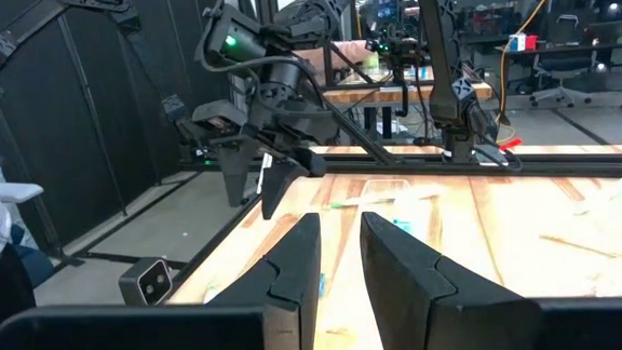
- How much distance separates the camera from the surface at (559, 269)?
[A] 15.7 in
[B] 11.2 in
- [A] 15.7 in
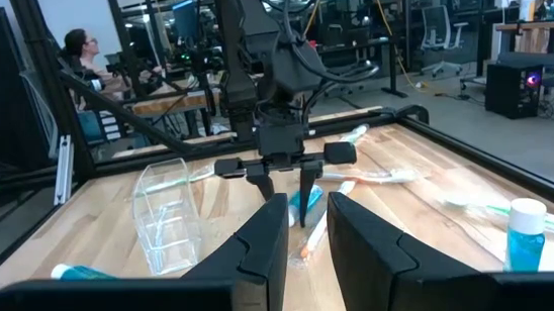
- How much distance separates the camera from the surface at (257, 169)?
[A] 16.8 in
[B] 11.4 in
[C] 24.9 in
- [A] 16.8 in
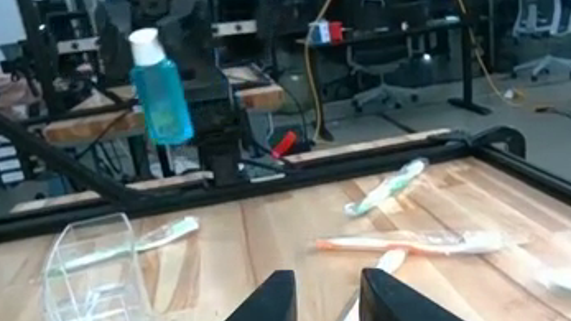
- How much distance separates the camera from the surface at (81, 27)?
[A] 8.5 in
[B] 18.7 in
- [B] 18.7 in
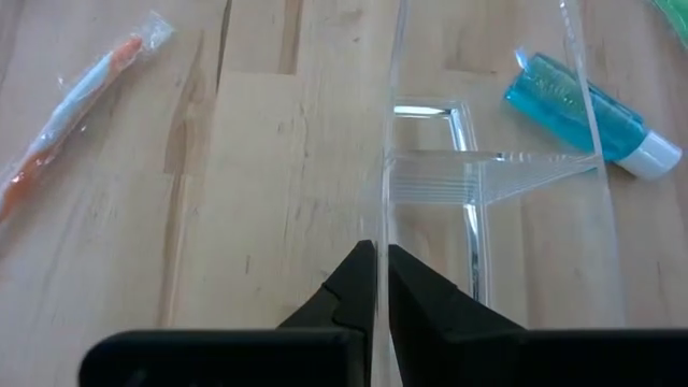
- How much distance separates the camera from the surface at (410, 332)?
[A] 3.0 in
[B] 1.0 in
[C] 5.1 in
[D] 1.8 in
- [A] 3.0 in
